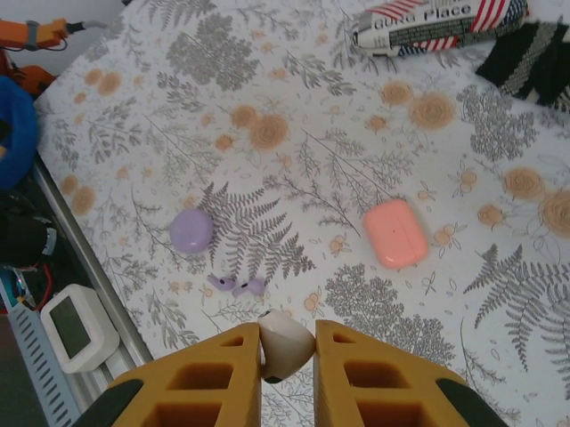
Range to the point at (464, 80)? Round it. about 34 cm
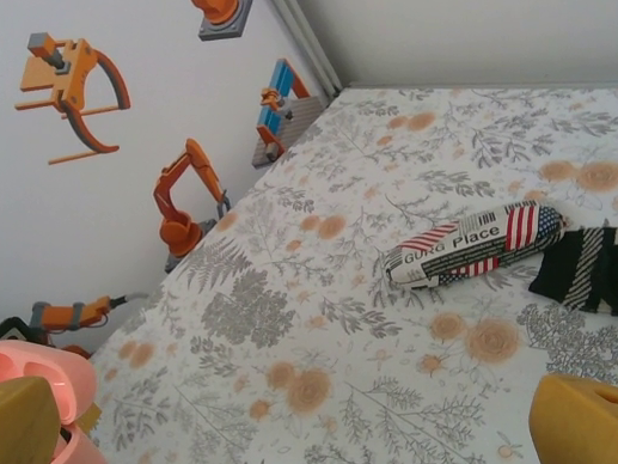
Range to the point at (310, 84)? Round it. about 91 cm
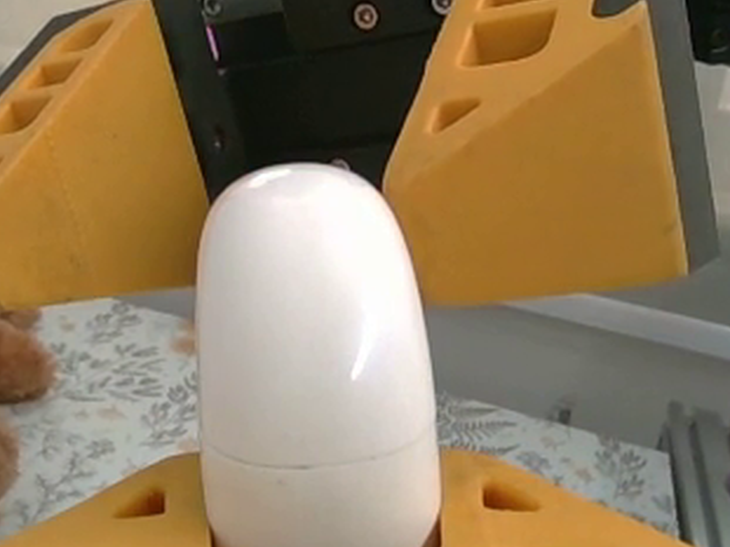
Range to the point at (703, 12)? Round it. about 24 cm
